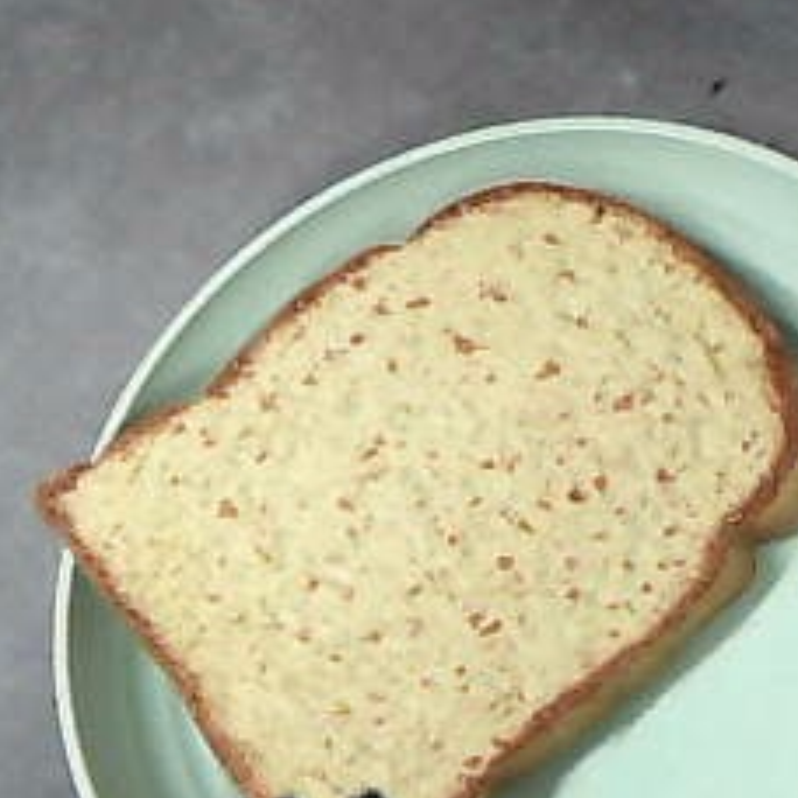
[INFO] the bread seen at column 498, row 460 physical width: 13.7 centimeters
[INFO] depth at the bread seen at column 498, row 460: 31.8 centimeters
